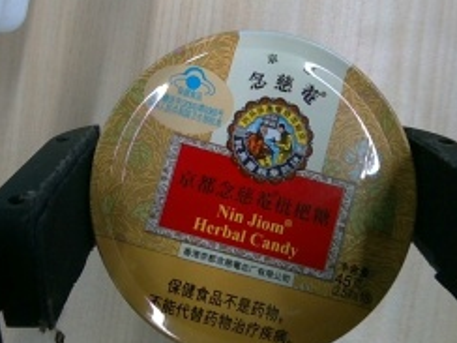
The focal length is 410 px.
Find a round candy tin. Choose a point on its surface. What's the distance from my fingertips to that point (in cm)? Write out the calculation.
Where the fingertips would meet: at (246, 152), depth ≈ 11.4 cm
Round candy tin: at (253, 186), depth ≈ 7.9 cm
Ahead = object depth − fingertip depth = 7.9 − 11.4 = -3.5 cm
Right of the fingertips ≈ -0.1 cm
Down from the fingertips ≈ 0.4 cm
Total distance = √(ahead² + right² + down²) = √((-3.5)² + (-0.1)² + 0.4²) = 3.5 cm
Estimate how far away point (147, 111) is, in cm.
8.0
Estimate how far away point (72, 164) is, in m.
0.079
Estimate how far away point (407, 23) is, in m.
0.152
